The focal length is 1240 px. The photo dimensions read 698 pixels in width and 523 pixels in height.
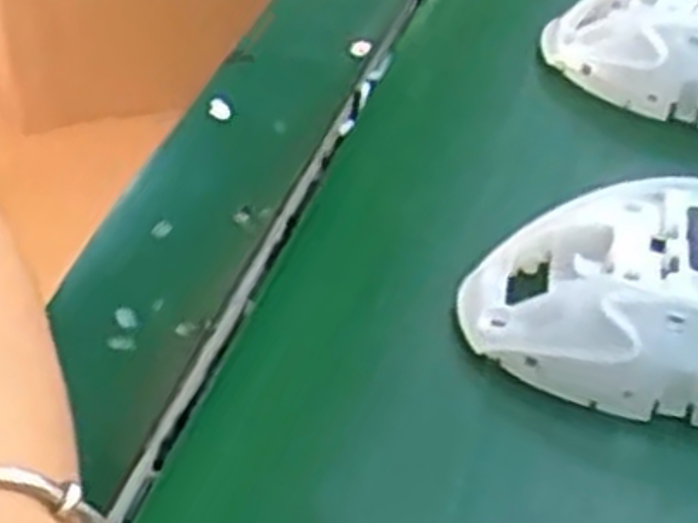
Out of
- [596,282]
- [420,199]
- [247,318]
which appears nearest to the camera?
[596,282]

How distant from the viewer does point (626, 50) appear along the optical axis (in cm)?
41.7

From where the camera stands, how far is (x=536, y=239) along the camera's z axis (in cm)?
34.4

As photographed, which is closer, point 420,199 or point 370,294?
point 370,294

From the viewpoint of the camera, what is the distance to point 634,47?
41.5 centimetres

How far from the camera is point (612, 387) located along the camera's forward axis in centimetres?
31.8

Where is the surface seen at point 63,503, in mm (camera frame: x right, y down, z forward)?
(-53, 45, 230)

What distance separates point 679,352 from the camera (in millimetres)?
311

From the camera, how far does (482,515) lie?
298mm

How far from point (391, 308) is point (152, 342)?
0.07 meters

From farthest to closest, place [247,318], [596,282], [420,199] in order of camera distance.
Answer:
[420,199] → [247,318] → [596,282]

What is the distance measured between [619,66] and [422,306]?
0.12 meters

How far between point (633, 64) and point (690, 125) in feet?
0.09

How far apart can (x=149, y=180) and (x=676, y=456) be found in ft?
0.63

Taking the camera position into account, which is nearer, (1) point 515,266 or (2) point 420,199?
(1) point 515,266

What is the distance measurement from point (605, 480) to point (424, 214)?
0.12m

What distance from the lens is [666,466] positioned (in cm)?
30.9

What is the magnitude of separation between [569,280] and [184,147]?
0.15 metres

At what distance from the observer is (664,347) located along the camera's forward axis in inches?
12.23

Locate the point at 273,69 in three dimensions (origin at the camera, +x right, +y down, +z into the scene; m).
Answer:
(-0.026, -0.066, 0.432)

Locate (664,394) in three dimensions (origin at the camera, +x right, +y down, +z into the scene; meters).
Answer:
(0.081, 0.034, 0.316)

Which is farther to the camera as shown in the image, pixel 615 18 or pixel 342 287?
pixel 615 18

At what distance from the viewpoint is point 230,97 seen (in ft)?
1.38
